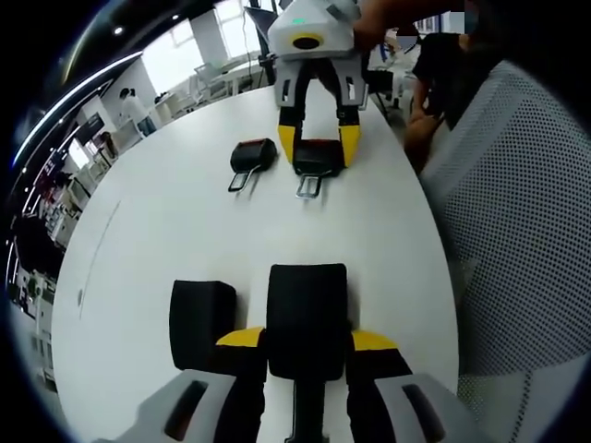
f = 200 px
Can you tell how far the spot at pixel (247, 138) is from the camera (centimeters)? About 27.5 centimetres
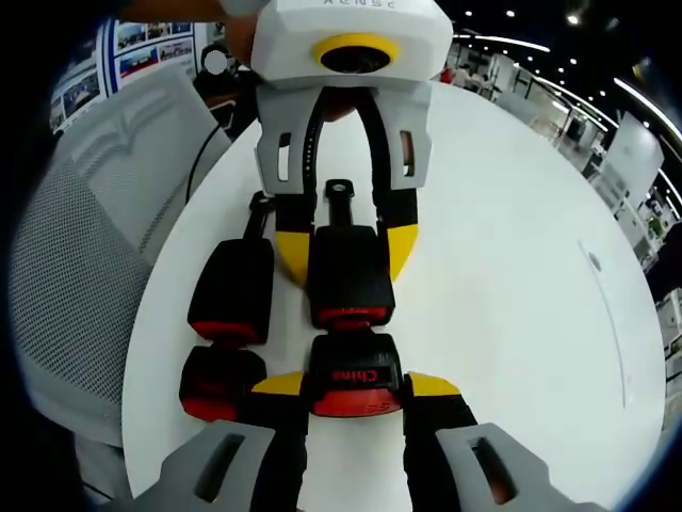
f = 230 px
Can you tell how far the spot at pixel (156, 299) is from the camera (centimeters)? About 14.9 centimetres
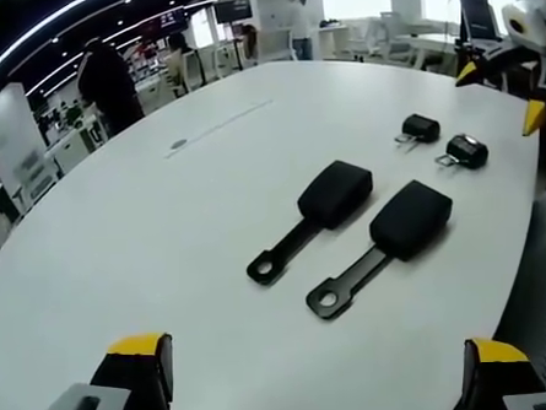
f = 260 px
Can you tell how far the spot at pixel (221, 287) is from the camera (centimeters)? About 23.7 centimetres
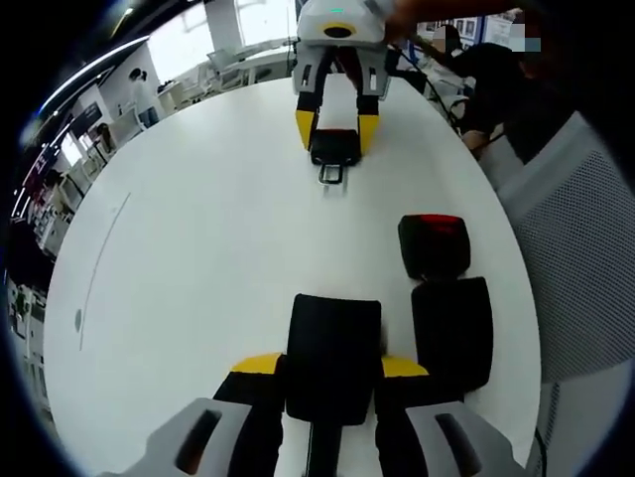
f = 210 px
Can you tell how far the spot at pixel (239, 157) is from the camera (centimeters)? About 23.2 centimetres
